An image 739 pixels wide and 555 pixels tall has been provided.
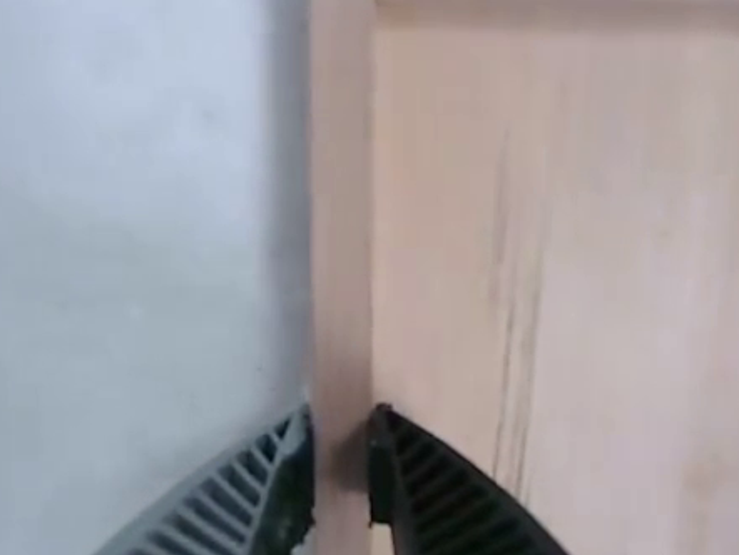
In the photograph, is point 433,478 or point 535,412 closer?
point 433,478

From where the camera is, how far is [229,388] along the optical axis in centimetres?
12.9

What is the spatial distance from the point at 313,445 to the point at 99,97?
0.065 m

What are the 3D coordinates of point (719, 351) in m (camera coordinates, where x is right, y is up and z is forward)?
(0.062, -0.013, 0.134)

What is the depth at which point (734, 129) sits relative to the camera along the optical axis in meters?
0.125

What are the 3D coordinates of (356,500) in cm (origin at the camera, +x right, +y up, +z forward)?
(-0.2, -3.8, 12.7)

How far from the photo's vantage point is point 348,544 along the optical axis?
0.420 feet

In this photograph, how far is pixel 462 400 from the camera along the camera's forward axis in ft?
0.428

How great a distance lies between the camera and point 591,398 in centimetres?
13.5

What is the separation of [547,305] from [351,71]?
52 millimetres

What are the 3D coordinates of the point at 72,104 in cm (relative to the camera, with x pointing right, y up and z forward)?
(-4.6, 2.7, 11.8)

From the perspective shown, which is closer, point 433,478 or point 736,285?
point 433,478

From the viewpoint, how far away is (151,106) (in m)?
0.119

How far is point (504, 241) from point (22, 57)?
0.268ft

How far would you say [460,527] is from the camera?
99 millimetres

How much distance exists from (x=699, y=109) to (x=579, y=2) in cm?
2.6

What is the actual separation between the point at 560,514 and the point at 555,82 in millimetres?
75

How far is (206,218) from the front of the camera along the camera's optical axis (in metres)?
0.123

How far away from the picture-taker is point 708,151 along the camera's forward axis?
0.126 meters

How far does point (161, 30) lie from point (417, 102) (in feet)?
0.135

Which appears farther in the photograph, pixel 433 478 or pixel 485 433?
pixel 485 433
